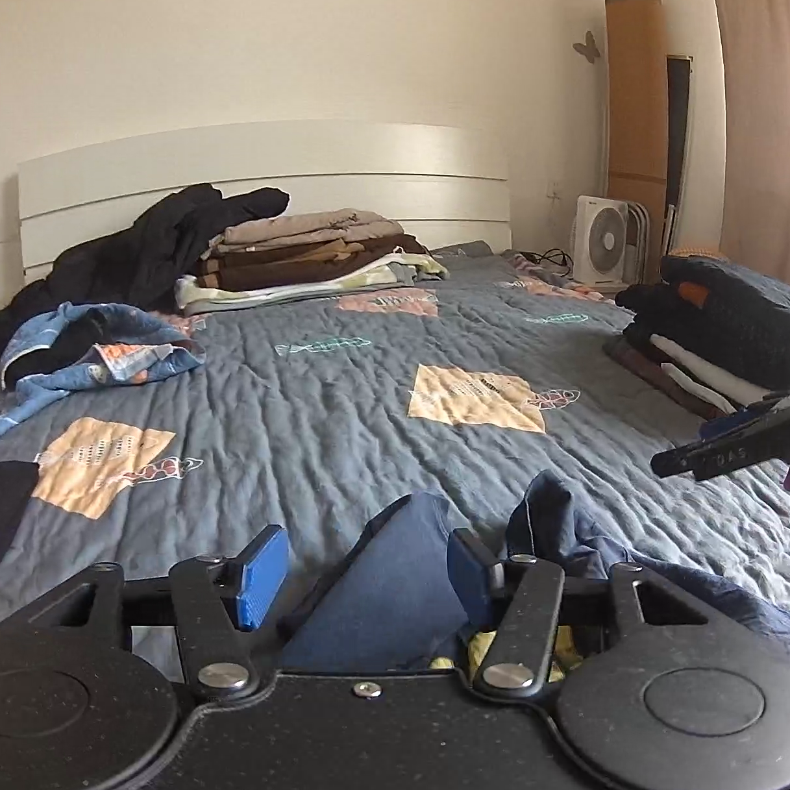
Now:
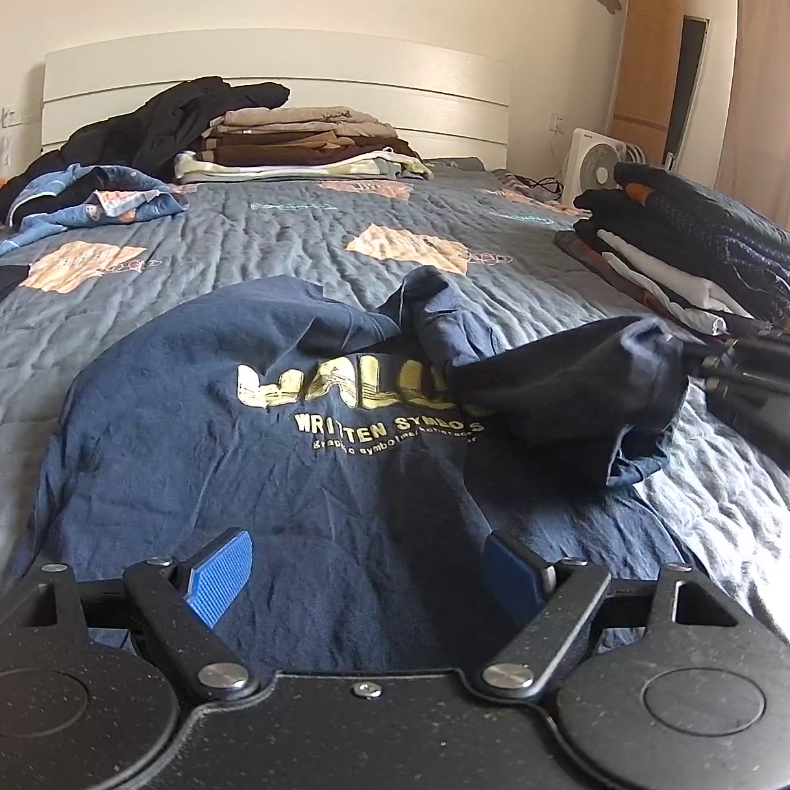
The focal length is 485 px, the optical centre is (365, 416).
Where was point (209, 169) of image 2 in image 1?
[214, 296]
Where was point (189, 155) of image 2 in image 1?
[190, 280]
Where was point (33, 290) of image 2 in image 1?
[52, 508]
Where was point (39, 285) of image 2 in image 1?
[57, 498]
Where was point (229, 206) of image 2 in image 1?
[251, 351]
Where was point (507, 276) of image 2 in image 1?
[586, 424]
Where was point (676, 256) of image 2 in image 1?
[745, 367]
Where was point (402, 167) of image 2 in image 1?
[417, 269]
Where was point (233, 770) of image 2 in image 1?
on the gripper
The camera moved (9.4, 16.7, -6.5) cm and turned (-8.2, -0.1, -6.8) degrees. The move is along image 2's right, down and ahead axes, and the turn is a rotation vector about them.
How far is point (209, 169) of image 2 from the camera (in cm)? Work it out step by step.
Same point in image 1: (214, 296)
Lens distortion: too large to triangulate
Estimated depth ≈ 106.2 cm
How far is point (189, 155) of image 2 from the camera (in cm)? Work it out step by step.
Same point in image 1: (190, 280)
Lens distortion: too large to triangulate
Estimated depth ≈ 106.0 cm
